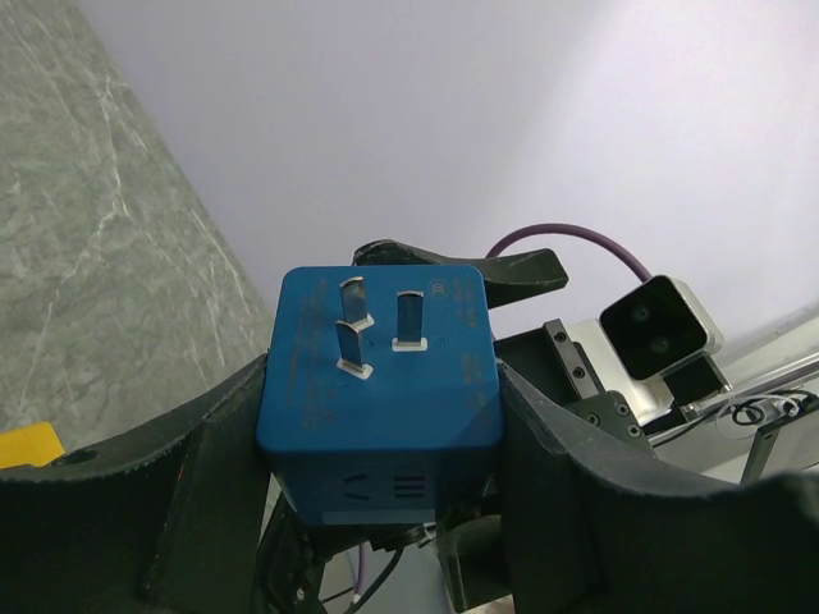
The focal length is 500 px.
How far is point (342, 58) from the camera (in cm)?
64.6
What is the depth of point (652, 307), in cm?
24.3
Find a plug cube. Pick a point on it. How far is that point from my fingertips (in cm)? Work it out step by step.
Where the fingertips would meet: pixel (387, 369), depth ≈ 14.9 cm
Plug cube: pixel (378, 346), depth ≈ 13.0 cm
Forward = object depth - fingertip depth = 13.0 - 14.9 = -1.9 cm
Right of the fingertips ≈ -0.2 cm
Down from the fingertips ≈ -0.8 cm
Straight-line distance = √(forward² + right² + down²) = √((-1.9)² + (-0.2)² + (-0.8)²) = 2.1 cm
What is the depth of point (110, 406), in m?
0.37
